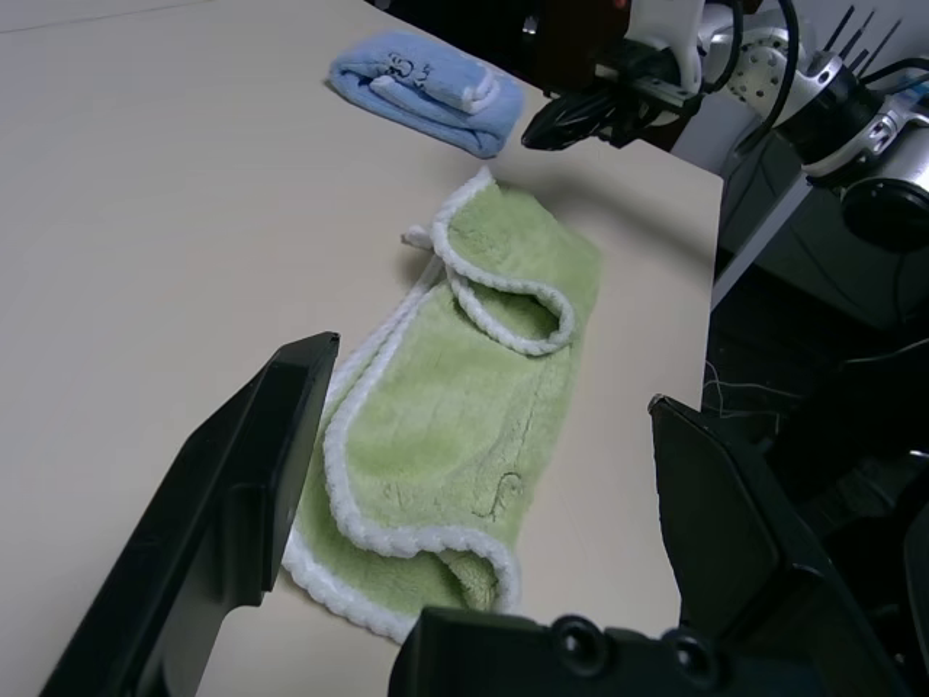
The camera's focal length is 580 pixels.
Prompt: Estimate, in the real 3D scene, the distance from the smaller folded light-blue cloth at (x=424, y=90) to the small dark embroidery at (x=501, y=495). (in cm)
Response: Just about 38.8 cm.

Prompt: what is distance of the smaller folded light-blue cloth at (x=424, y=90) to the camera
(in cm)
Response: It's roughly 49.8 cm from the lens.

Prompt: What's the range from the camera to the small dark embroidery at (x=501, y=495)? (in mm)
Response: It's about 242 mm away.

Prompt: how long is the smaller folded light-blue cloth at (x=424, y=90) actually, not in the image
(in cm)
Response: Approximately 16.3 cm.

